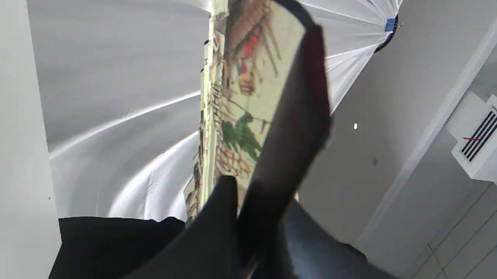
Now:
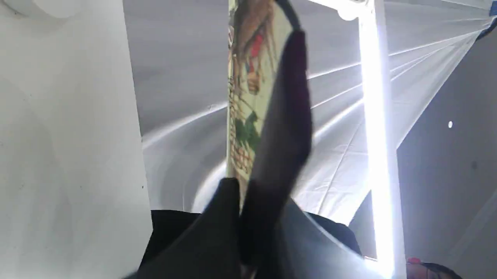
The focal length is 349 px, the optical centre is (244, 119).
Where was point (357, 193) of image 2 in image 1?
hidden
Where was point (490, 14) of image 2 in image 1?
[385, 30]
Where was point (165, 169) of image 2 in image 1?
[77, 180]
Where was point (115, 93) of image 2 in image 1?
[15, 101]
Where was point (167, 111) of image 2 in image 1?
[78, 117]
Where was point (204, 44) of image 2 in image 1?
[119, 47]
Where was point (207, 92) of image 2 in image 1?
[124, 97]
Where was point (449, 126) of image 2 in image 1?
[354, 128]
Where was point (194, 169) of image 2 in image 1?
[110, 178]
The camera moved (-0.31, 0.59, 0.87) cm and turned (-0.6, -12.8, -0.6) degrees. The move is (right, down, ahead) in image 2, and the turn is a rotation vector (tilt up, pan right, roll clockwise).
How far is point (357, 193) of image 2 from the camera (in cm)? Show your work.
Match in image 1: hidden, so can't triangulate
Depth ≈ 205.8 cm
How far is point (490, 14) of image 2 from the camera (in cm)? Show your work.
Match in image 1: (385, 30)
Lens distortion: small
With the camera's turn undone = (385, 30) rotated by (0.6, 12.8, 0.6) degrees = (488, 16)
Shift in x = 488 − 490 = -2 px, too small to triangulate
Depth ≈ 137.9 cm
